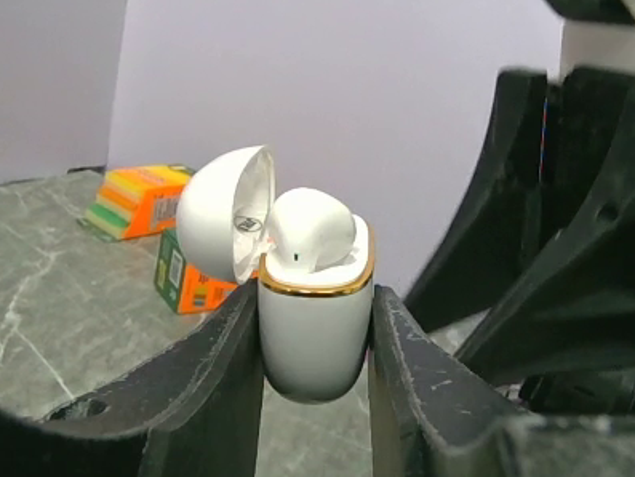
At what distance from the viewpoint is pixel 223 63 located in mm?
905

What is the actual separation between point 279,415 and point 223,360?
0.465 m

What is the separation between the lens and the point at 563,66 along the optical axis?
0.255 meters

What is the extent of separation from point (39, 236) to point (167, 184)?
16.4 cm

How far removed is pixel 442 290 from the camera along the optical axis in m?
0.259

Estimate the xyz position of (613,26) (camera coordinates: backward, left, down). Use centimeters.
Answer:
(-23.0, -11.3, -8.1)

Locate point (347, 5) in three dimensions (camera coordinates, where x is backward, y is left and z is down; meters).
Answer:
(-0.801, -0.040, -0.301)

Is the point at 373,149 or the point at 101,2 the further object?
the point at 101,2

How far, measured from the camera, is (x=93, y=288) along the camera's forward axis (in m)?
0.670

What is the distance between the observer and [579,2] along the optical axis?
0.230 metres

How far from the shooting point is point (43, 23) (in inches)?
33.63

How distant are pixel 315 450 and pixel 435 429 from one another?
0.469 metres

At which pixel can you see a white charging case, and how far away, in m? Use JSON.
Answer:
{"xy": [312, 333], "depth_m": 0.116}

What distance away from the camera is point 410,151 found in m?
0.810

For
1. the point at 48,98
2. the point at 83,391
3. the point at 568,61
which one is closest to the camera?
the point at 568,61

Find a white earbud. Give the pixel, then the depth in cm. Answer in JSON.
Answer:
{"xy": [312, 234], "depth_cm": 11.8}

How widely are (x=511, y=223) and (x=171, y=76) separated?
78.7cm

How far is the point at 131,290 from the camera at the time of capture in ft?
2.245

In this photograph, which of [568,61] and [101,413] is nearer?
[101,413]
